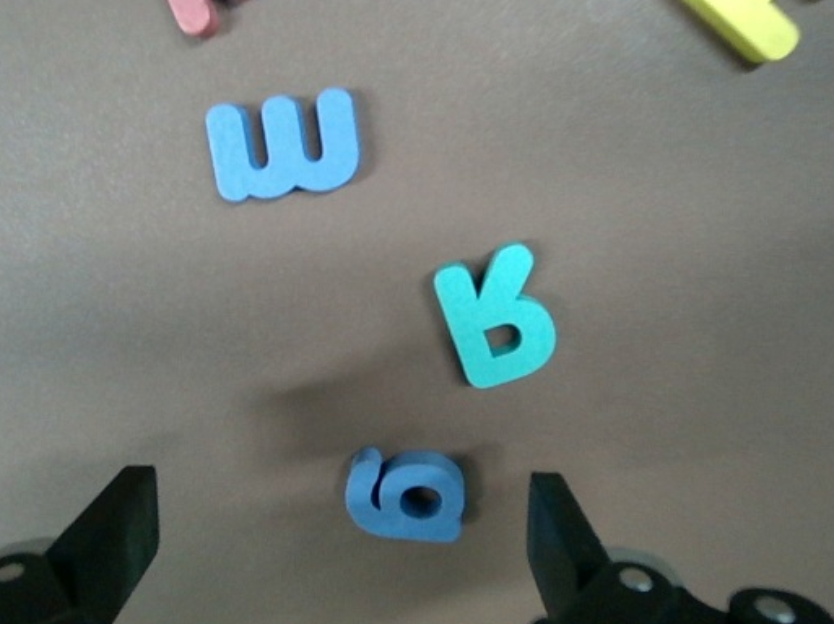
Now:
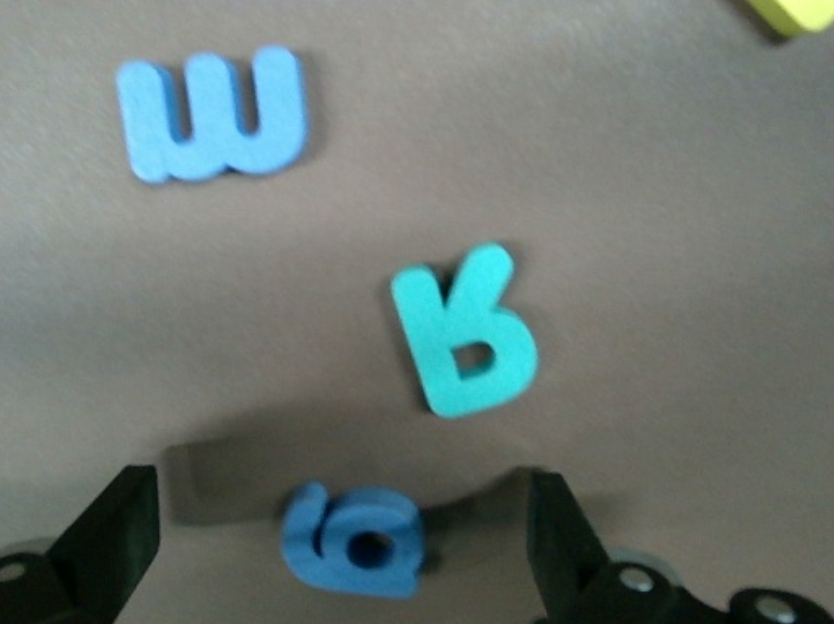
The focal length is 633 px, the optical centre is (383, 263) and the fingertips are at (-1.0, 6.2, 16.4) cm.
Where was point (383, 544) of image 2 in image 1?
[431, 497]
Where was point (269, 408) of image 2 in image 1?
[330, 385]
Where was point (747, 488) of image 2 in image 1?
[739, 444]
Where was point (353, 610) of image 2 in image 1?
[406, 555]
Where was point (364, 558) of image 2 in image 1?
[415, 509]
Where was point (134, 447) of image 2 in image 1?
[217, 421]
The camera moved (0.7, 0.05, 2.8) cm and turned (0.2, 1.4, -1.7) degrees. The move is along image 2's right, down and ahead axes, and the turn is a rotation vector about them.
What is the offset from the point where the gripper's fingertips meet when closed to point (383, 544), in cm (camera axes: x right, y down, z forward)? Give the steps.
Same point in image 1: (431, 497)
Lens distortion: small
With the camera's turn undone = (431, 497) rotated by (-0.2, -1.4, 1.7) degrees = (409, 500)
Parallax in y = 500 - 544 = -44 px
Pixels from centre = 500 - 263 = 237 px
Depth = (focal length * move down - pixels from centre * move ahead) / parallax = (633 * 0.05 - 237 * 2.8) / (-44) = (31.65 - 663.6) / (-44) = -631.95 / (-44) = 14.4 cm
Right of the camera = (x - centre x) * depth / focal length = (383 - 383) * 14.4 / 633 = 0.0 cm
Down from the camera = (y - centre y) * depth / focal length = (544 - 263) * 14.4 / 633 = 6.4 cm
Offset = (right, down, depth) - fingertips = (0.0, 6.4, 14.4) - (-1.0, 6.2, 16.4) = (1.0, 0.2, -2.0) cm
If I closed now, would that point be between the fingertips? yes
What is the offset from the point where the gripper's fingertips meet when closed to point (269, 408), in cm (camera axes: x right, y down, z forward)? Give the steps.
Same point in image 1: (330, 385)
Lens distortion: small
With the camera's turn undone = (330, 385) rotated by (-0.2, -1.4, 1.7) degrees = (311, 386)
Parallax in x = 311 - 269 = 42 px
Pixels from centre = 311 - 383 = -72 px
Depth = (focal length * move right - pixels from centre * move ahead) / parallax = (633 * 0.7 - (-72) * 2.8) / 42 = (443.1 - (-201.6)) / 42 = 644.7 / 42 = 15.4 cm
Right of the camera = (x - centre x) * depth / focal length = (269 - 383) * 15.4 / 633 = -2.8 cm
Down from the camera = (y - centre y) * depth / focal length = (408 - 263) * 15.4 / 633 = 3.5 cm
Offset = (right, down, depth) - fingertips = (-2.8, 3.5, 15.4) - (-1.0, 6.2, 16.4) = (-1.8, -2.7, -1.0) cm
If I closed now, would that point be between the fingertips? no
